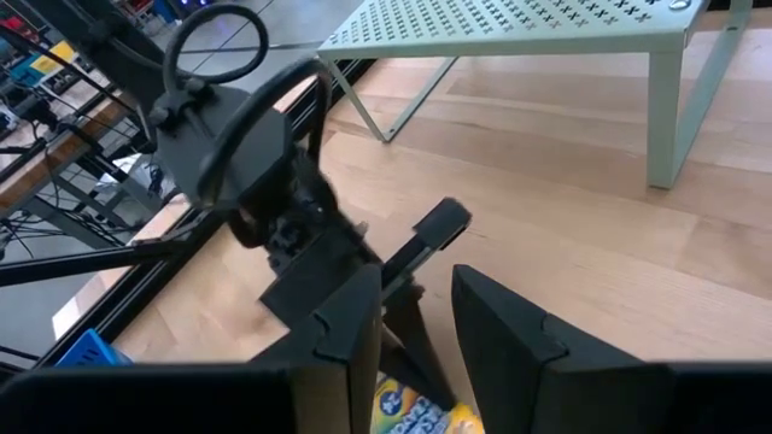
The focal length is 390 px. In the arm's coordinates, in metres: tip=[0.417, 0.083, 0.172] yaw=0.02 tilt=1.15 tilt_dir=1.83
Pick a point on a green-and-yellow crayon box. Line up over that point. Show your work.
Green-and-yellow crayon box: pixel (405, 415)
Spot straight below the gripper: (548, 431)
Gap right in the image ~ -0.092 m
Gap up in the image ~ 0.020 m
Image right, in the arm's axes = (cos(yaw), sin(yaw)) = (cos(0.02), sin(0.02)) = (1.000, 0.020)
Image up, in the arm's axes = (-sin(yaw), cos(yaw)) = (-0.020, 1.000)
Move = gap right * image right + gap up * image up = -0.092 * (1.000, 0.020) + 0.020 * (-0.020, 1.000) = (-0.092, 0.018) m
New position = tip + move = (0.417, 0.083) + (-0.092, 0.018) = (0.325, 0.101) m
Length of the move = sqrt((-0.092)**2 + 0.018**2) = 0.094 m
Lined up before the move (within 0.02 m)? 0.094 >= 0.02, so no
